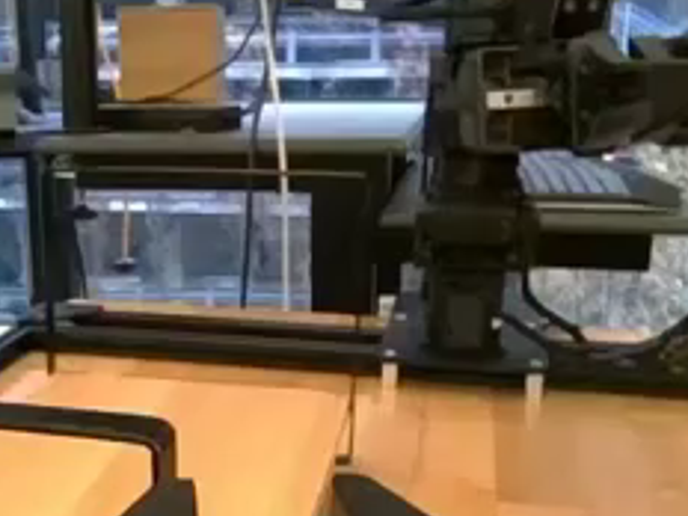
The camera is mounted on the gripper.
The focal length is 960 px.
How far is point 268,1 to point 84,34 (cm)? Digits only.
23.7
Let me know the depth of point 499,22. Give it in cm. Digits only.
64.9
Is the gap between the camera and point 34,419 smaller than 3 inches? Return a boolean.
False
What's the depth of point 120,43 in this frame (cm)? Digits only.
132.9
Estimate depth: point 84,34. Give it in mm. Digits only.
1173
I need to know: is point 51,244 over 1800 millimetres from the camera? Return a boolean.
False
